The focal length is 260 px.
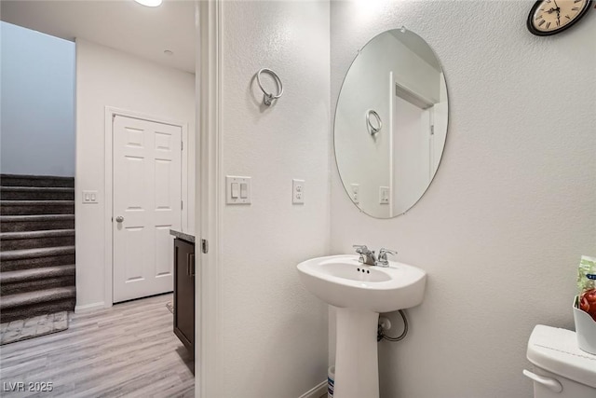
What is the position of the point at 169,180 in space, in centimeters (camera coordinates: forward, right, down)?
(313, -152, -22)

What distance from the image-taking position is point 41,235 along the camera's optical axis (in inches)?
114

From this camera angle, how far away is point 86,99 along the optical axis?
256cm

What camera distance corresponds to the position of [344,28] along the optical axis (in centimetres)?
152

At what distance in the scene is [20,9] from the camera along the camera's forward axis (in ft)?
7.02

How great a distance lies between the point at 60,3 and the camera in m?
2.09

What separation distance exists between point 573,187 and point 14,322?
3.86 m

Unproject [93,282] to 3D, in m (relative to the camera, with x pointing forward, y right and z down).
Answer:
(2.61, -2.03, 0.83)

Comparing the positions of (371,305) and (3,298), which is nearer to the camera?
(371,305)

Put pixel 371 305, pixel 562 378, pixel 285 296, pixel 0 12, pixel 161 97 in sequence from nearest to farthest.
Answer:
pixel 562 378, pixel 371 305, pixel 285 296, pixel 0 12, pixel 161 97

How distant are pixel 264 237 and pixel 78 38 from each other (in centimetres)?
289

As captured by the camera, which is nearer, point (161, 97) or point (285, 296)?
point (285, 296)

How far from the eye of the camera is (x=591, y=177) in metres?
0.83

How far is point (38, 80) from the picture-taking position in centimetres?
391

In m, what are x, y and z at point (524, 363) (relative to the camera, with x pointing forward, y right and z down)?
(0.94, 0.82, 0.59)

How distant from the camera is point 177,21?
2.33m

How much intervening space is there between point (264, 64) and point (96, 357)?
2212mm

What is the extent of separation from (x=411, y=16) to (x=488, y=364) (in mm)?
1548

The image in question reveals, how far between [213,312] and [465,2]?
1.65 meters

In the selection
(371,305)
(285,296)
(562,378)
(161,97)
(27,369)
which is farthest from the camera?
(161,97)

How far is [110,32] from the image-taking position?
96.6 inches

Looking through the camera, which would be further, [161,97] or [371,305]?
[161,97]

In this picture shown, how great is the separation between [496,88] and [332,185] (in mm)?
864
